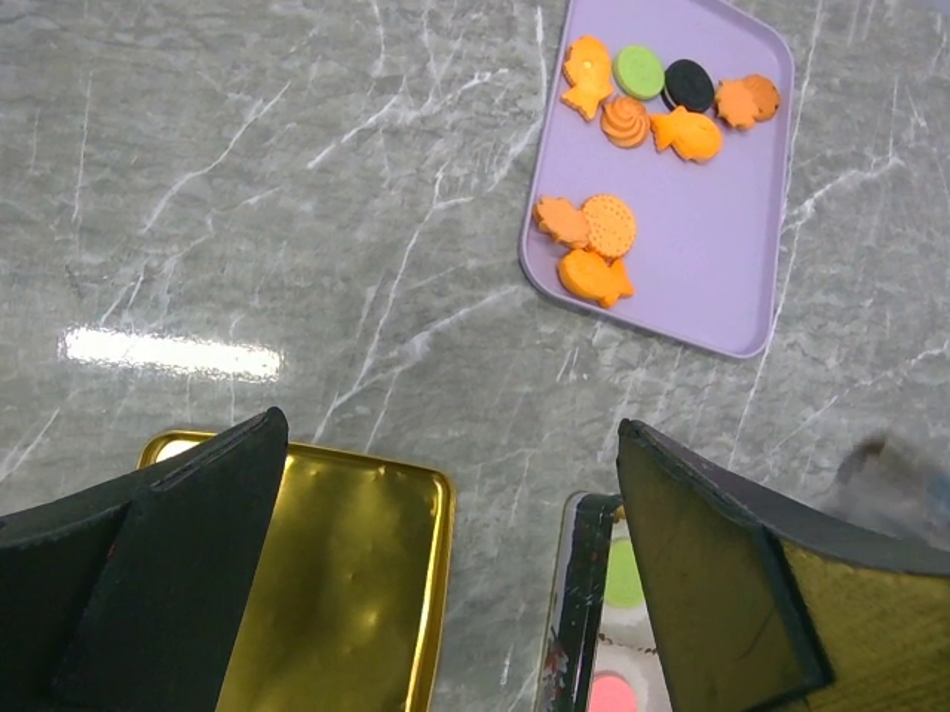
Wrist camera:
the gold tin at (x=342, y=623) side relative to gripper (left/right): Left.
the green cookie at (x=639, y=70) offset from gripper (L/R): 0.132 meters right.
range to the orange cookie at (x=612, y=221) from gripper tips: 0.313 meters.
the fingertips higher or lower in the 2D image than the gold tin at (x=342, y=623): Higher.
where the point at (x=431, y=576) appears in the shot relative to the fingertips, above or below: Below.
